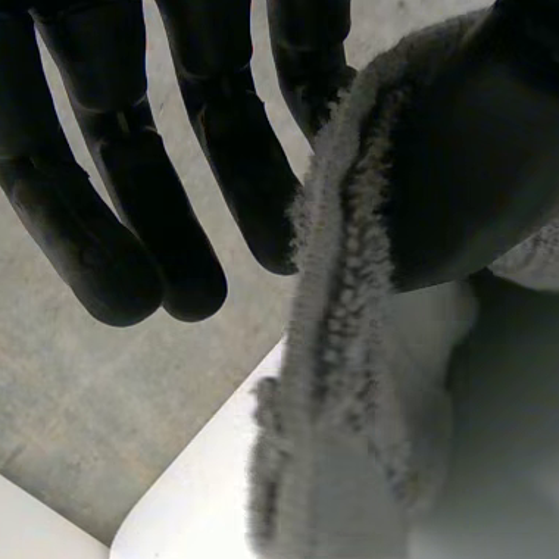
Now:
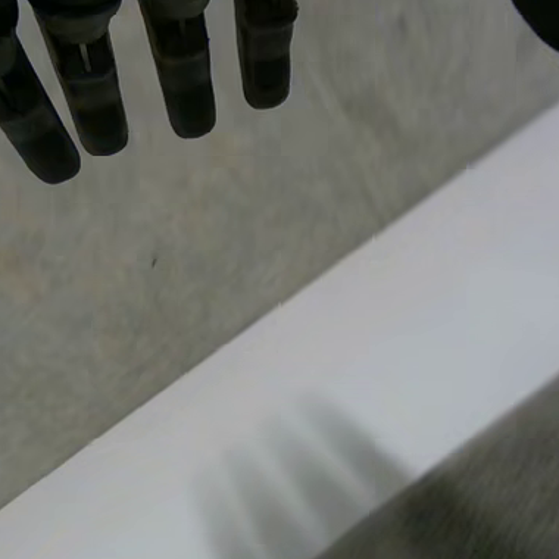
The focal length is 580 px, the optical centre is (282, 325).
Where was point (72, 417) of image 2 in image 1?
[213, 378]
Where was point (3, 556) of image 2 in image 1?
[191, 483]
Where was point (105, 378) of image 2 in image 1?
[231, 343]
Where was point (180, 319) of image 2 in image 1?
[279, 284]
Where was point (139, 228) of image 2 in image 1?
[233, 218]
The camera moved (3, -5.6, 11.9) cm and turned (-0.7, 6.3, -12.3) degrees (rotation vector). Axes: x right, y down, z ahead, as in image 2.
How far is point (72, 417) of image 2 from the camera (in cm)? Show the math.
In image 1: (213, 378)
Lens distortion: small
Corrected for the turn = (213, 378) rotated by (0.7, -6.3, 12.3) degrees = (139, 349)
Parallax in y = 349 - 417 = -68 px
Pixels from centre = 349 - 325 = 24 px
Depth = (focal length * move down - pixels from centre * move ahead) / parallax = (580 * (-5.6) - 24 * 11.9) / (-68) = (-3248 - 285.6) / (-68) = -3533.6 / (-68) = 52.0 cm
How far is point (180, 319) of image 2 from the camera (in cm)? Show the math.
In image 1: (279, 284)
Lens distortion: small
Corrected for the turn = (279, 284) rotated by (0.7, -6.3, 12.3) degrees = (225, 270)
Parallax in y = 270 - 319 = -49 px
Pixels from centre = 270 - 325 = -55 px
Depth = (focal length * move down - pixels from centre * move ahead) / parallax = (580 * (-5.6) - (-55) * 11.9) / (-49) = (-3248 - (-654.5)) / (-49) = -2593.5 / (-49) = 52.9 cm
